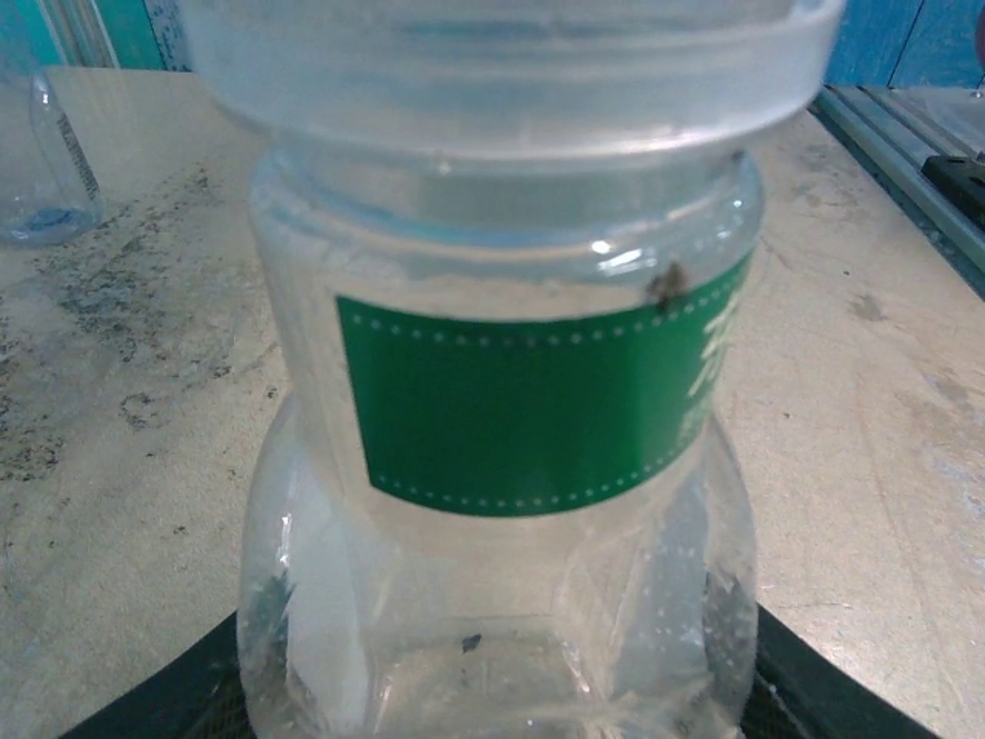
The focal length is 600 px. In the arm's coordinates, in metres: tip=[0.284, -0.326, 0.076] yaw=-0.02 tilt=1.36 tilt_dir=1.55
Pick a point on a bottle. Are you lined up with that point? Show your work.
Bottle: pixel (50, 188)
Going straight down, the gripper lands: below the image
Error right in the image ≈ -0.224 m
Error up in the image ≈ 0.236 m
Image right, in the arm's axes = (cos(yaw), sin(yaw)) = (cos(-0.02), sin(-0.02)) = (1.000, -0.020)
Image up, in the arm's axes = (-sin(yaw), cos(yaw)) = (0.020, 1.000)
Move = error right · image right + error up · image up = -0.224 · (1.000, -0.020) + 0.236 · (0.020, 1.000) = (-0.219, 0.240) m
Goal = tip + move = (0.284, -0.326) + (-0.219, 0.240) = (0.065, -0.086) m
Length of the move = √((-0.219)² + 0.240²) = 0.325 m
Lined up (within 0.02 m)? 0.325 ≥ 0.02, so no
